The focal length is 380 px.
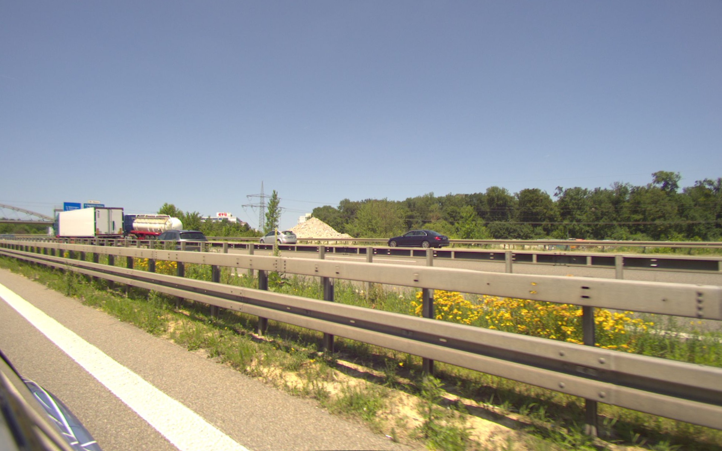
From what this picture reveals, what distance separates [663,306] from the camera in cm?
221

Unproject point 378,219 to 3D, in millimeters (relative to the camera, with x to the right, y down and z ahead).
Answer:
(4239, -885, 67643)

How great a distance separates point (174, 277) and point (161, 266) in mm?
493

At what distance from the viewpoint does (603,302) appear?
2.44 m

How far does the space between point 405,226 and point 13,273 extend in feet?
206

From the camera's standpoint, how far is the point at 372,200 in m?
70.9

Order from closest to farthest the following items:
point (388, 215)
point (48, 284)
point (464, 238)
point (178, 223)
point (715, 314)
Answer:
point (715, 314), point (48, 284), point (464, 238), point (178, 223), point (388, 215)

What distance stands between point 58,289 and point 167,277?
99.9 inches

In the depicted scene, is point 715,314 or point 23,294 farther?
point 23,294

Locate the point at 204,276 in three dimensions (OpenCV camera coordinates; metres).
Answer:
(-4.02, 1.36, 10.01)

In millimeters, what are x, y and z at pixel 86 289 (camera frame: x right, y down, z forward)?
(-6775, 1596, 9459)

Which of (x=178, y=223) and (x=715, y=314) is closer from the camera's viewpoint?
(x=715, y=314)

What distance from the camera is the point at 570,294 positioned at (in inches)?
101

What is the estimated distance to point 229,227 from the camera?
6589cm

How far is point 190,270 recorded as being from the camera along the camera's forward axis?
391 inches

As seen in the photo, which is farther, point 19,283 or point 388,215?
point 388,215

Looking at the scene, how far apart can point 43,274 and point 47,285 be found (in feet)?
11.0

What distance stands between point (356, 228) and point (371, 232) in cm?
498

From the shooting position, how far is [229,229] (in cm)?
6605

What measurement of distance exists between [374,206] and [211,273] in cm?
5926

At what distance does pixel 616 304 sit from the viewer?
2364 millimetres

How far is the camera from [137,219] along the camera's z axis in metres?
43.9

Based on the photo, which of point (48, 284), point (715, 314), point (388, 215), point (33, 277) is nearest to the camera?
point (715, 314)
